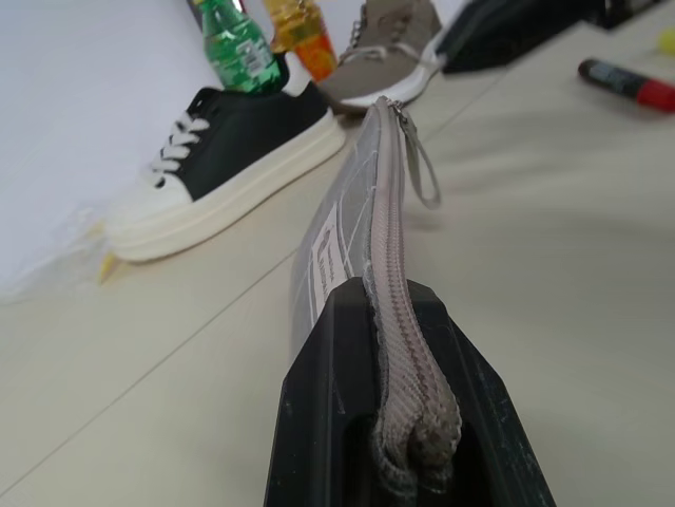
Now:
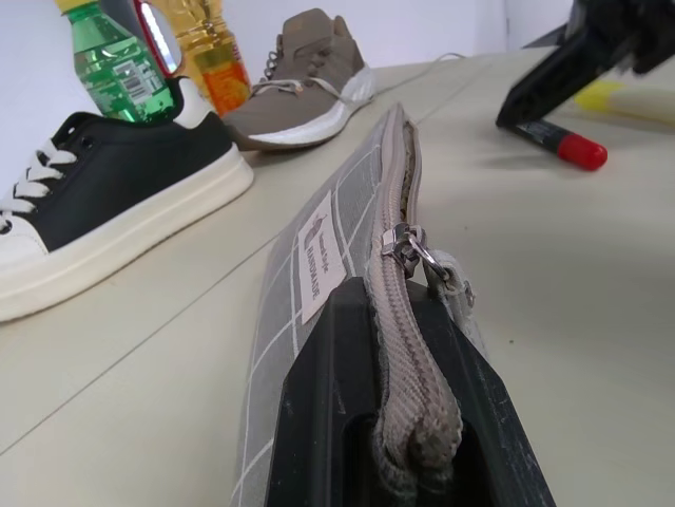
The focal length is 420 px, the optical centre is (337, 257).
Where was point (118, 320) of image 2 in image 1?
[251, 252]
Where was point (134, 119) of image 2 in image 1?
[249, 90]
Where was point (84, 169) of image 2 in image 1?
[215, 134]
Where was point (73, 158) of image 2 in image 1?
[207, 125]
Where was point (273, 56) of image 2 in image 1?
[357, 25]
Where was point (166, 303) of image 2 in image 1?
[288, 239]
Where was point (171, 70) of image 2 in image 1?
[269, 44]
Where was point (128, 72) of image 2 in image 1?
[247, 50]
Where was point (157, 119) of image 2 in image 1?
[267, 89]
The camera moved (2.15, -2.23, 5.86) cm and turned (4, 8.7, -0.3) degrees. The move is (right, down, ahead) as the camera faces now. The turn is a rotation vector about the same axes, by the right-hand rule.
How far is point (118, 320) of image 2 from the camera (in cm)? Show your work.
Match in image 1: (251, 252)
Lens distortion: small
With the camera's turn undone = (251, 252) rotated by (-4, -8.7, 0.3) degrees = (182, 281)
Disparity in x = 182 - 118 = 64 px
Pixels from centre = 182 - 337 = -155 px
Depth = (focal length * move right - pixels from centre * move ahead) / disparity = (420 * 2.15 - (-155) * 5.86) / 64 = (903 - (-908.3)) / 64 = 1811.3 / 64 = 28.3 cm
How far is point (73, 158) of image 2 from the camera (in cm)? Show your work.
Match in image 1: (207, 125)
Lens distortion: small
With the camera's turn undone = (207, 125) rotated by (-4, -8.7, 0.3) degrees = (137, 149)
Disparity in x = 137 - 73 = 64 px
Pixels from centre = 137 - 337 = -200 px
Depth = (focal length * move right - pixels from centre * move ahead) / disparity = (420 * 2.15 - (-200) * 5.86) / 64 = (903 - (-1172)) / 64 = 2075 / 64 = 32.4 cm
